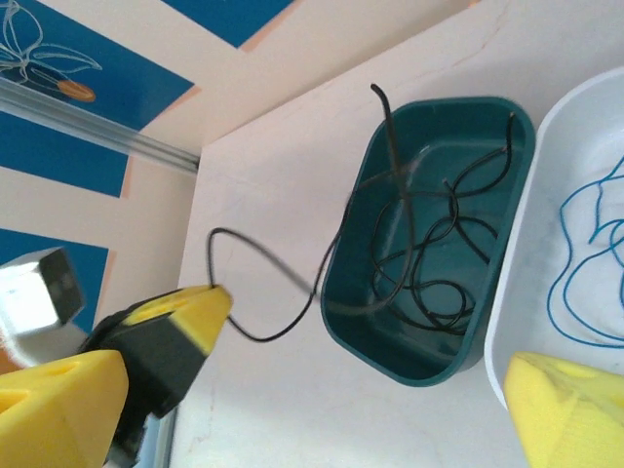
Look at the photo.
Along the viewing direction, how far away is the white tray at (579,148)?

297 mm

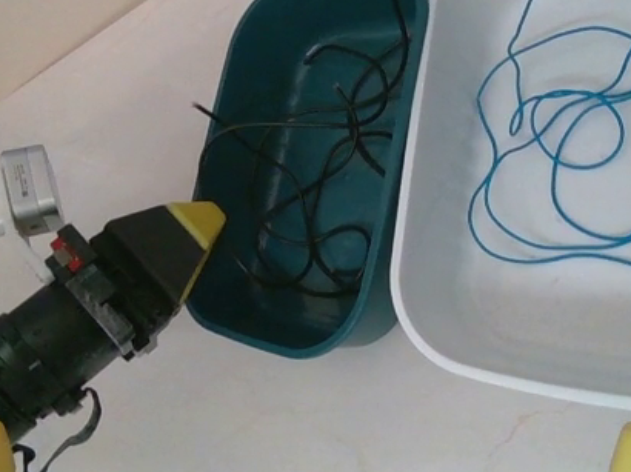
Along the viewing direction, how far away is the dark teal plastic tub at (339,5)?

414 mm

